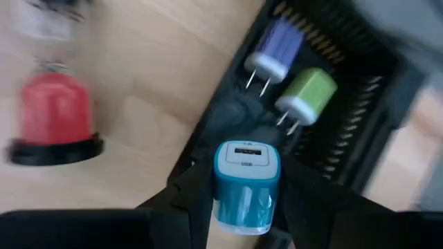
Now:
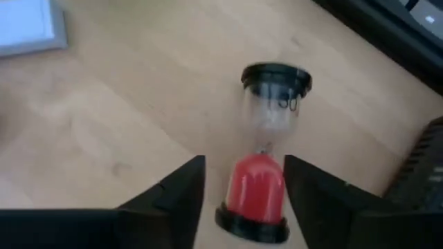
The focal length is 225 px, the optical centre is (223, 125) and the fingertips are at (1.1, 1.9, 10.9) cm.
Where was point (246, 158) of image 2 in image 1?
[34, 79]
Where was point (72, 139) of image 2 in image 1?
out of view
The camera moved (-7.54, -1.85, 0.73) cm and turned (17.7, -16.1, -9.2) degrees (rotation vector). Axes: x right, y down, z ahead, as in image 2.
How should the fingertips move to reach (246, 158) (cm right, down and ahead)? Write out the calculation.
Match in image 1: (34, 79)
Lens distortion: small
Corrected for the turn = (34, 79) rotated by (-17.7, 16.1, 9.2) degrees = (129, 131)
Parallax in x = 129 − 246 = -117 px
Pixels from centre = 129 − 223 = -94 px
Depth = (focal length × move right − pixels from centre × move ahead) / parallax = (225 × (-7.54) − (-94) × 0.73) / (-117) = (-1696.5 − (-68.62)) / (-117) = -1627.88 / (-117) = 13.9 cm
Right of the camera = (x − centre x) × depth / focal length = (246 − 223) × 13.9 / 225 = 1.4 cm
Down from the camera = (y − centre y) × depth / focal length = (158 − 125) × 13.9 / 225 = 2.0 cm
From the fingertips = (right, down, depth) − fingertips = (1.4, 2.0, 13.9) − (1.1, 1.9, 10.9) = (0.3, 0.1, 3.0) cm
Between the fingers? no
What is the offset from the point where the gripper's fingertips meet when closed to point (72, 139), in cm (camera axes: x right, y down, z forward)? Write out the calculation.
Match in image 1: out of view, so can't triangulate
Estimated depth ≈ 16.6 cm
Right of the camera ≈ -11.3 cm
Down from the camera ≈ 1.0 cm
From the fingertips = (right, down, depth) − fingertips = (-11.3, 1.0, 16.6) − (1.1, 1.9, 10.9) = (-12.4, -0.9, 5.7) cm
Between the fingers? no
